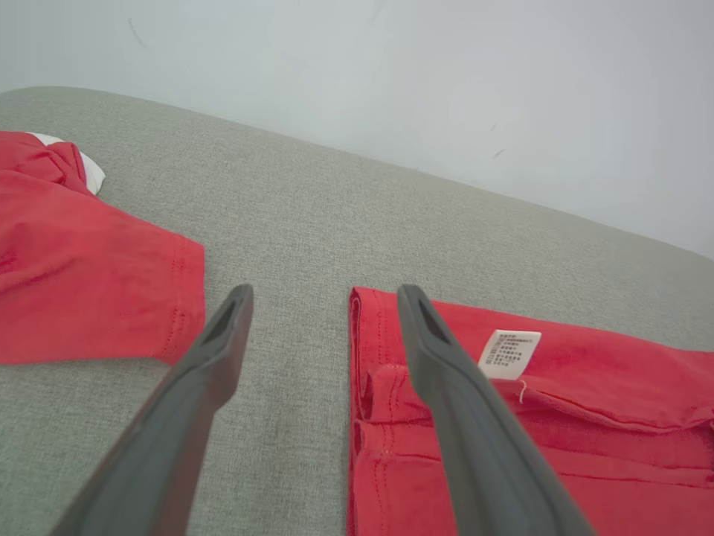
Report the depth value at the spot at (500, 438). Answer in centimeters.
6cm.
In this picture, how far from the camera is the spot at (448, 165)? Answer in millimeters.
619mm.
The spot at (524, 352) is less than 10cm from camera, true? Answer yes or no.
No.
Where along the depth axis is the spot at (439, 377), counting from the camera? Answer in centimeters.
8cm.
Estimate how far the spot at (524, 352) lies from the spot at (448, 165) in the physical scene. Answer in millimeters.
484mm.
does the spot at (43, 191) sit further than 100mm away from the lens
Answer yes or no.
Yes.
